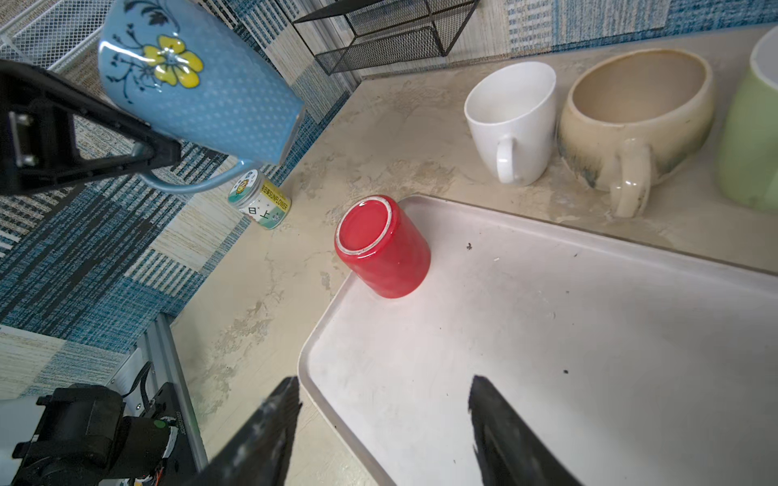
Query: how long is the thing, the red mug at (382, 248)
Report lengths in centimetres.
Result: ~11.6 centimetres
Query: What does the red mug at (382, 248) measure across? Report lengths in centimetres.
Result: ~8.1 centimetres
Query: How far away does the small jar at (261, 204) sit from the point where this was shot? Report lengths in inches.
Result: ~20.8 inches
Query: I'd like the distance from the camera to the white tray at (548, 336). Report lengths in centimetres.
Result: ~23.5 centimetres
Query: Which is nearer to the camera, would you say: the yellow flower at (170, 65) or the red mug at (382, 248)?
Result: the yellow flower
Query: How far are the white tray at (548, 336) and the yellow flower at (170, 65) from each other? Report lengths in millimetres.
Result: ~332 millimetres
